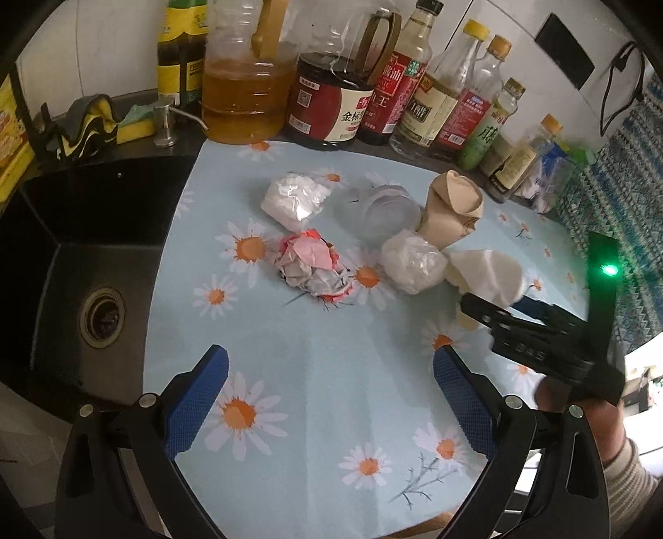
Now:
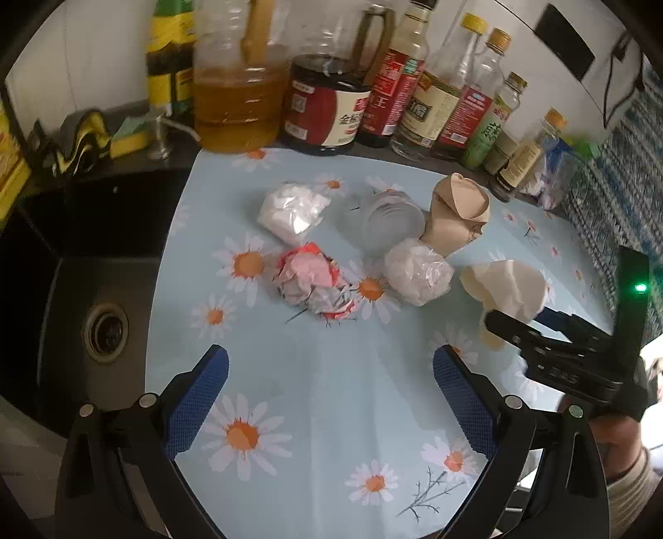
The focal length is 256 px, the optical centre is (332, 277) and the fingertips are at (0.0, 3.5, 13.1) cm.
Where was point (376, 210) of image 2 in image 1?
[374, 202]
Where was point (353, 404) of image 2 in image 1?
[348, 385]
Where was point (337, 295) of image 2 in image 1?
[335, 278]
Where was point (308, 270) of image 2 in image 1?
[310, 253]
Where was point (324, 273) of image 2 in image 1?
[325, 256]
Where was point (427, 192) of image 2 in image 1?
[424, 189]
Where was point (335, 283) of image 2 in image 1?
[334, 266]
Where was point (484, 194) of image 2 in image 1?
[478, 191]
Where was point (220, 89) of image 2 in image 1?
[229, 81]
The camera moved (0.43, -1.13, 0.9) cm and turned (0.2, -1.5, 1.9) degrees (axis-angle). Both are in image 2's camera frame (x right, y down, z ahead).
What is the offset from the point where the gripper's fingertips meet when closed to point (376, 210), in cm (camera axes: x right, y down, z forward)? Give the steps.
Match in image 1: (374, 202)
Lens distortion: small
Corrected for the turn = (374, 202) rotated by (-0.2, 1.5, -1.9) degrees = (378, 201)
Disparity in y = 201 - 210 = -9 px, too small to triangulate
Depth ~ 21.0 cm
Right of the camera ~ 3.7 cm
Down from the camera ~ -5.7 cm
From the fingertips = (right, down, depth) - fingertips = (3.7, -5.7, 21.0) - (0.0, 3.5, 13.1) = (3.7, -9.2, 7.9) cm
Between the fingers? no
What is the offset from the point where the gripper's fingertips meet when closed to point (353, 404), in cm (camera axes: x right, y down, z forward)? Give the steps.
Match in image 1: (348, 385)
Lens distortion: too large to triangulate
Depth ~ 17.2 cm
Right of the camera ~ 1.5 cm
Down from the camera ~ 9.3 cm
From the fingertips = (right, down, depth) - fingertips = (1.5, 9.3, 17.2) - (0.0, 3.5, 13.1) = (1.5, 5.8, 4.1) cm
Between the fingers? no
